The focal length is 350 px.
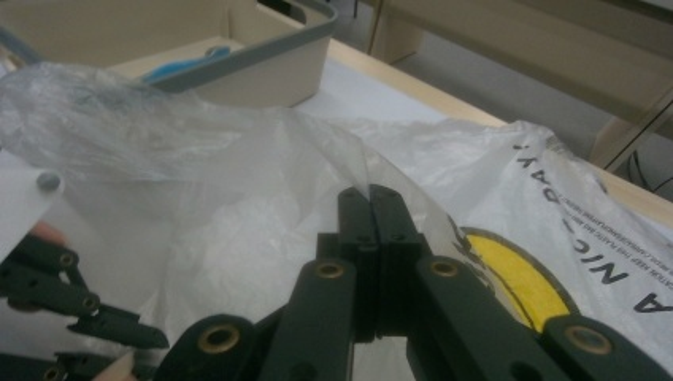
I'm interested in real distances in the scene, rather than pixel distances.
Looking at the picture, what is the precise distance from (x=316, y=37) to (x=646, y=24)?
1.383 metres

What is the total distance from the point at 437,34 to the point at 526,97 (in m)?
0.863

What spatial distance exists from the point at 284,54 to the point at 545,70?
1449mm

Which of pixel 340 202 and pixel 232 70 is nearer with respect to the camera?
pixel 340 202

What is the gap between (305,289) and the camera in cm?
6.5

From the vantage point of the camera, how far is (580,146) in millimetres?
1802

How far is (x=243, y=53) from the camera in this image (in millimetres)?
270

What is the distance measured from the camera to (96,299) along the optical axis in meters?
0.163

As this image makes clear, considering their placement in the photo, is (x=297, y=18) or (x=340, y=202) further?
(x=297, y=18)

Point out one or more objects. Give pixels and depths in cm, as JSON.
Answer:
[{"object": "bin", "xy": [262, 67], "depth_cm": 29.7}, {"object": "bag", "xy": [548, 191], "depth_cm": 25.9}]

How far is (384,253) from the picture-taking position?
0.261ft

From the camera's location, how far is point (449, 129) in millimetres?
303

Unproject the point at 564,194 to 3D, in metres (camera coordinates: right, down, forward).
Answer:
(0.173, 0.002, 0.259)

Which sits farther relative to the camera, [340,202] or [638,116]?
[638,116]

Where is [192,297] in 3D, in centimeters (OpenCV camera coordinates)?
(-8.9, 6.6, 21.5)

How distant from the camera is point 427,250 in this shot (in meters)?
0.083

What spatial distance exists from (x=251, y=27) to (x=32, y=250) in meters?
0.382

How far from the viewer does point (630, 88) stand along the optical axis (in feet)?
4.118
